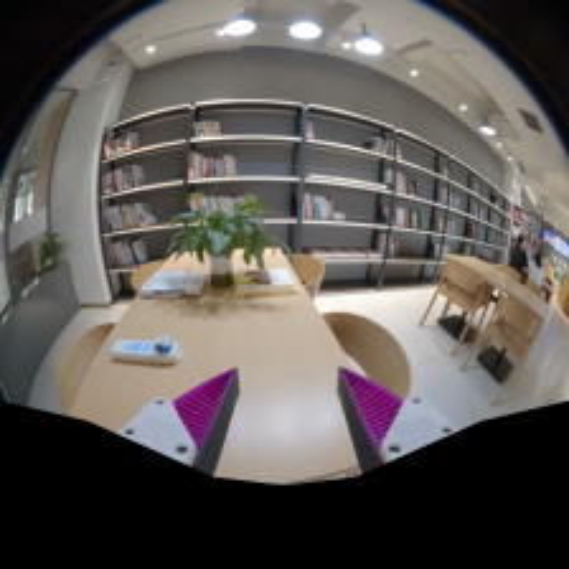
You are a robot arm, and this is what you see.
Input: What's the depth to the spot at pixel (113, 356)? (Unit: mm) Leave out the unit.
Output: 434
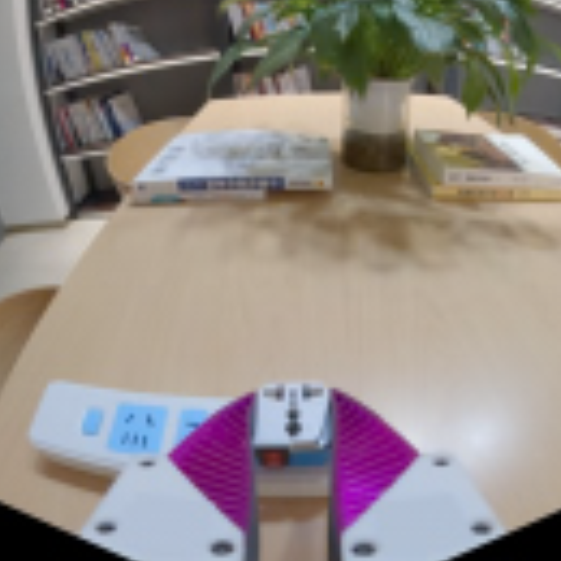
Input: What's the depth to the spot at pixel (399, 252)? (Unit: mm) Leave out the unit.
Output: 356
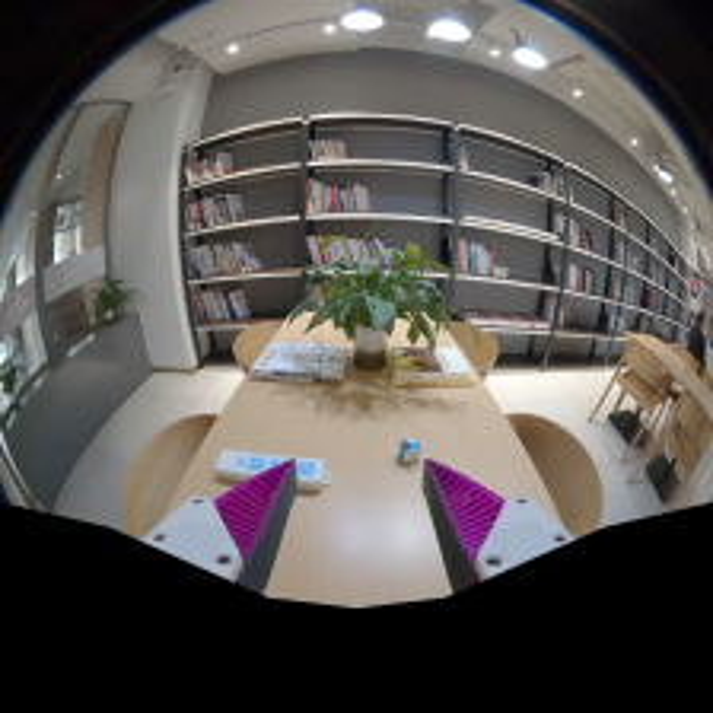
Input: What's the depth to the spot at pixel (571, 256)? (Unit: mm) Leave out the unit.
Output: 1931
